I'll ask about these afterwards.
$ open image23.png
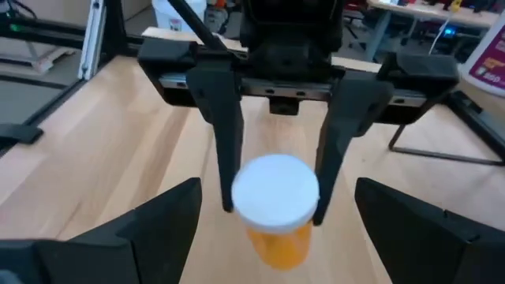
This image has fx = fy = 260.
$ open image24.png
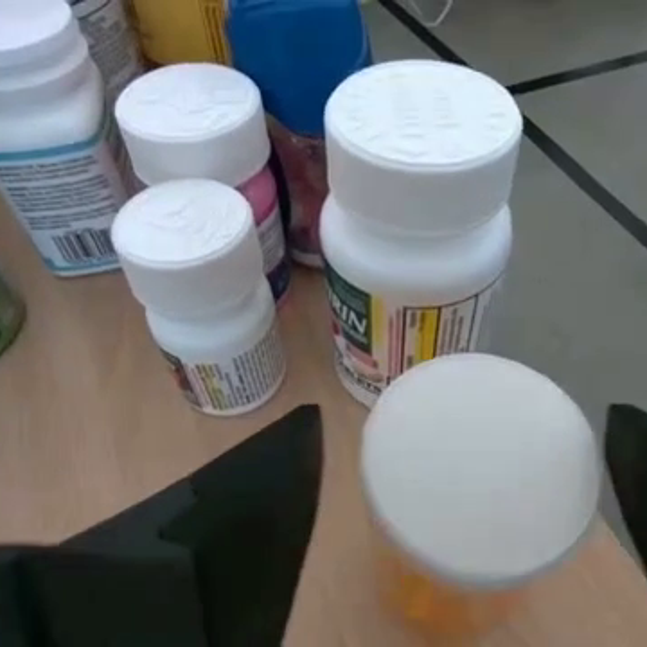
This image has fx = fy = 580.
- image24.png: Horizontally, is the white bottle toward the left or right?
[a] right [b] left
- [b]
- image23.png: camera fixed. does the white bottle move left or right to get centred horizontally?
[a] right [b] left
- [b]
